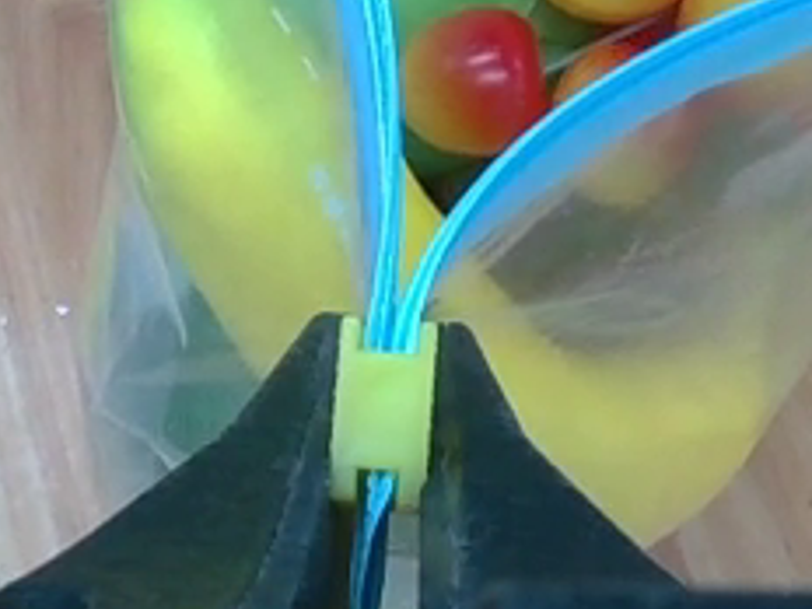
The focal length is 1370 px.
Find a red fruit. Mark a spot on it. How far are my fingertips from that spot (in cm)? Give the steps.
Where the fingertips would meet: at (392, 355), depth ~ 14.9 cm
Red fruit: at (474, 82), depth ~ 20.6 cm
Forward = object depth - fingertip depth = 20.6 - 14.9 = 5.7 cm
Right of the fingertips ~ 1.0 cm
Down from the fingertips ~ -3.4 cm
Straight-line distance = sqrt(forward**2 + right**2 + down**2) = sqrt(5.7**2 + 1.0**2 + (-3.4)**2) = 6.7 cm
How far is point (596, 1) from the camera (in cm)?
20.9
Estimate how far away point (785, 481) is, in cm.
37.2
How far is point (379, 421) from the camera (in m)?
0.12
